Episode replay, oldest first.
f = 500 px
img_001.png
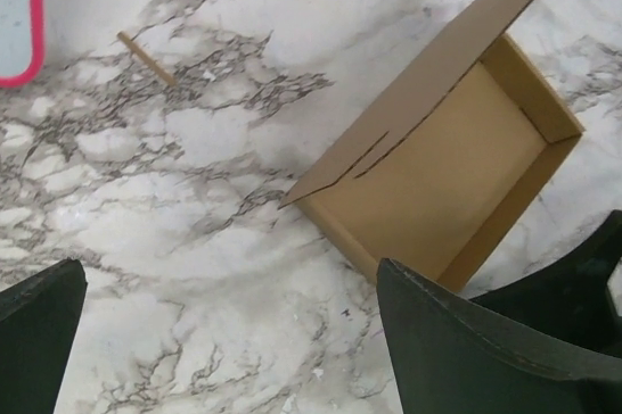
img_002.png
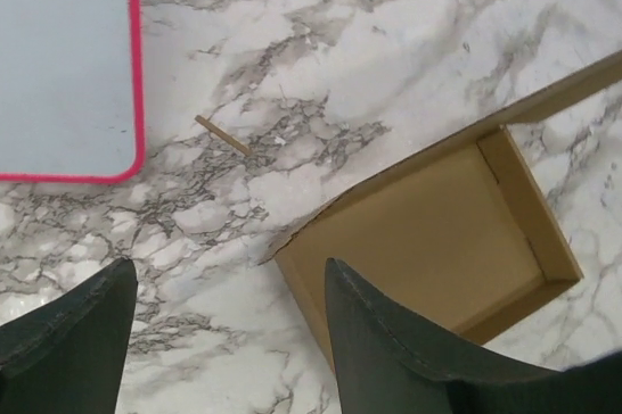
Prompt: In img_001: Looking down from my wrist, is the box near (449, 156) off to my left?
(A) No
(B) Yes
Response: (A) No

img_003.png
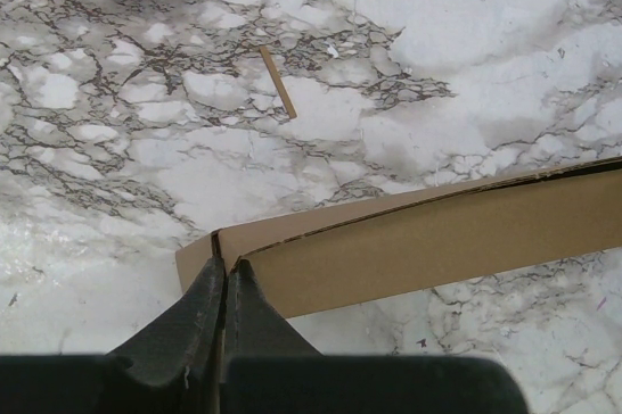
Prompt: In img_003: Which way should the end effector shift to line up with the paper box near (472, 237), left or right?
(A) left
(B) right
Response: (B) right

